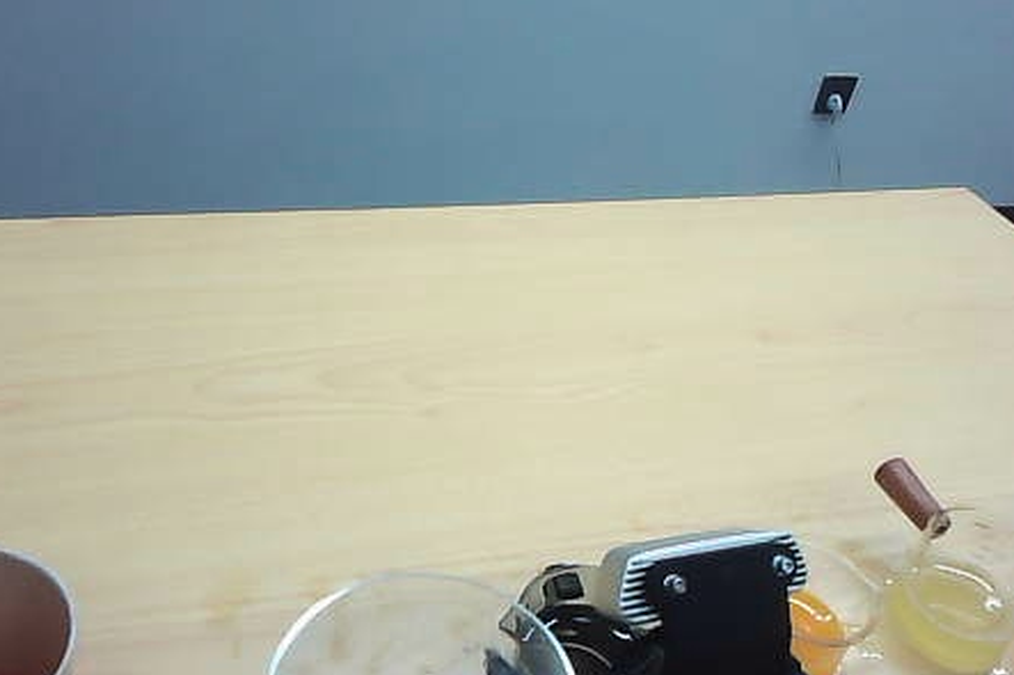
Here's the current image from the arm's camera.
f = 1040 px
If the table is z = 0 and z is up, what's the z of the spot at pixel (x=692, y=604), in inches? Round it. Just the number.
5

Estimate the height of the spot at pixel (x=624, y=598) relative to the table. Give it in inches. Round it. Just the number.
5

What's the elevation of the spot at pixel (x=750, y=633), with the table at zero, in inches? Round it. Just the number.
5

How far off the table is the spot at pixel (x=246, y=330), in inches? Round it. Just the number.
0

